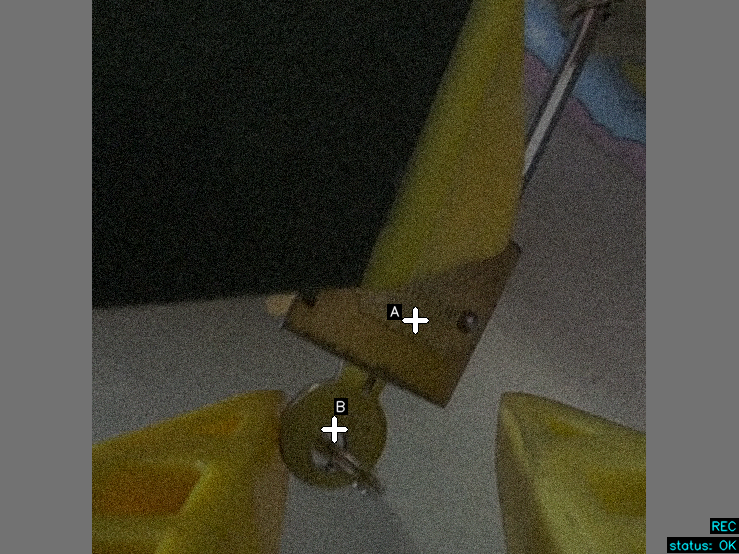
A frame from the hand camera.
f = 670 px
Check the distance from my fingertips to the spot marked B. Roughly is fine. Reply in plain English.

Straight-line range from the fingertips to the spot marked B: 1 centimeter.

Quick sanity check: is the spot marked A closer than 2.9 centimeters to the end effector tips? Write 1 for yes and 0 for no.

1

